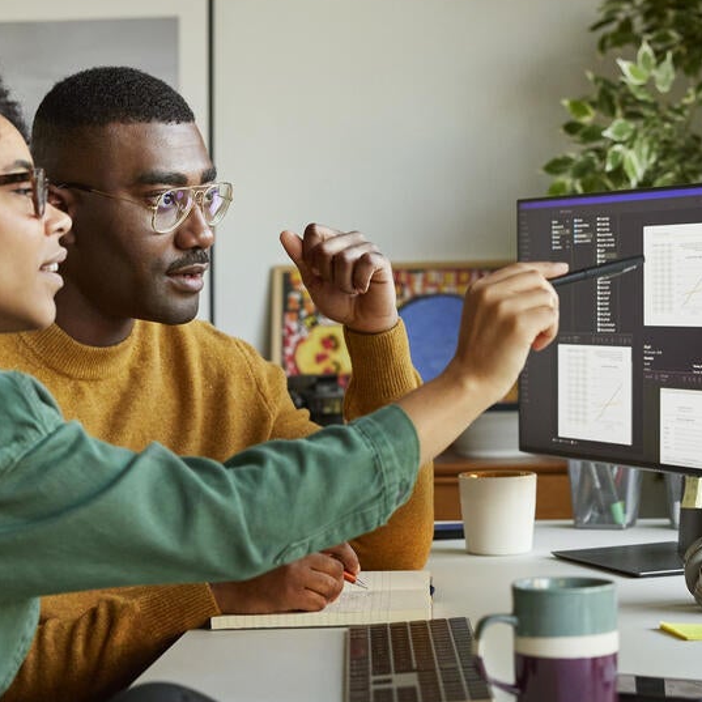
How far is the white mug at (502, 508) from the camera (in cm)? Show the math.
Opposite edges: (498, 471), (498, 556)
Physical span: about 10.1 cm
Apparent span = 556 - 471 = 85 px
Focal length: about 1470 px
Depth = focal length * physical span / apparent span = 1470 * 10.1 / 85 = 174.7 cm
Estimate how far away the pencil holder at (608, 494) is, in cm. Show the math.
Opposite edges: (571, 494), (640, 494)
Physical span: about 9.0 cm
Apparent span = 640 - 571 = 69 px
Depth = focal length * physical span / apparent span = 1470 * 9.0 / 69 = 191.7 cm
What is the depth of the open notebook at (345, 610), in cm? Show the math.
Opposite edges: (211, 617), (432, 599)
Physical span: about 20.7 cm
Apparent span = sqrt((432 - 211)^2 + (617 - 599)^2) = 222 px
Depth = focal length * physical span / apparent span = 1470 * 20.7 / 222 = 137.1 cm
